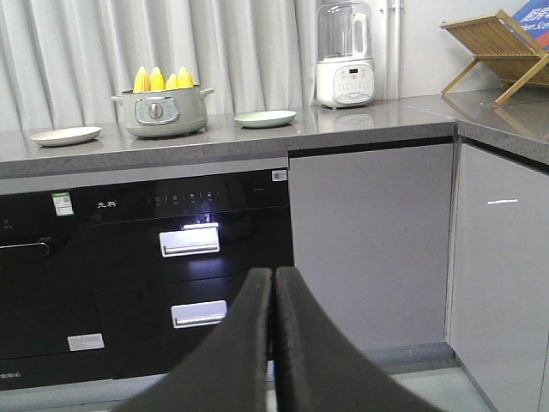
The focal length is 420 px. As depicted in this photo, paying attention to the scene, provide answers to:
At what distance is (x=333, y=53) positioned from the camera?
1643 millimetres

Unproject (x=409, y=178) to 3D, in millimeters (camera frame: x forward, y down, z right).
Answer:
(1214, -46, 382)

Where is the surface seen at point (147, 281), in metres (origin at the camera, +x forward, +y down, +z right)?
(1.265, 0.260, -0.378)

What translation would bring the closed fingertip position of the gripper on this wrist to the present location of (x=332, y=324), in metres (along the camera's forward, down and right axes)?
(-0.035, -0.004, 0.011)

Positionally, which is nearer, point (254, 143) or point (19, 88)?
point (254, 143)

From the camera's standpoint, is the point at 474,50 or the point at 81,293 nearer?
the point at 81,293

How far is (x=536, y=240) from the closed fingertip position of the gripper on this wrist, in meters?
0.941

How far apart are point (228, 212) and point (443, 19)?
3.913 ft

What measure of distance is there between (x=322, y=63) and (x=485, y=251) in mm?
876

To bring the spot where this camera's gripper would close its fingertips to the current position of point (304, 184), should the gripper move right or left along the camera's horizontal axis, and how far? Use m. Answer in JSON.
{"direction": "right", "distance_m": 0.084}

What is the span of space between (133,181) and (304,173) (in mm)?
471

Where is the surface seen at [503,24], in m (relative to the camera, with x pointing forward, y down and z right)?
(1.270, -0.504, 0.675)

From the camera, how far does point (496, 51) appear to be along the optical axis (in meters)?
1.494

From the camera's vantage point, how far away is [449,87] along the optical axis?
5.719 ft

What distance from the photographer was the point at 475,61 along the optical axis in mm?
1695

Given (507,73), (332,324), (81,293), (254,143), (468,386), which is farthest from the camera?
(507,73)

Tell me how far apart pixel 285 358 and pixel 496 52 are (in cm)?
169.8

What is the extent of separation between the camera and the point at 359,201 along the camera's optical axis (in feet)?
4.026

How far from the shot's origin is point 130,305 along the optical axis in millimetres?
1286

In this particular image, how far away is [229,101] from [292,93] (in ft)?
0.845

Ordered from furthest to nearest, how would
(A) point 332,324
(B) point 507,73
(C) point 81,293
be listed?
(B) point 507,73
(C) point 81,293
(A) point 332,324

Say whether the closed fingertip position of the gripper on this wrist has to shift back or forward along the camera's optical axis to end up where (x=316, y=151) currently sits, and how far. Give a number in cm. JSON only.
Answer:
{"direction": "forward", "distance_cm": 105.3}

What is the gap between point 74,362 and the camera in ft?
4.368

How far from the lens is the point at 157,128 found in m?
1.215

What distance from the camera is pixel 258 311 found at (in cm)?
9.1

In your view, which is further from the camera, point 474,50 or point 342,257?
point 474,50

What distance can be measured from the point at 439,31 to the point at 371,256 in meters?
1.005
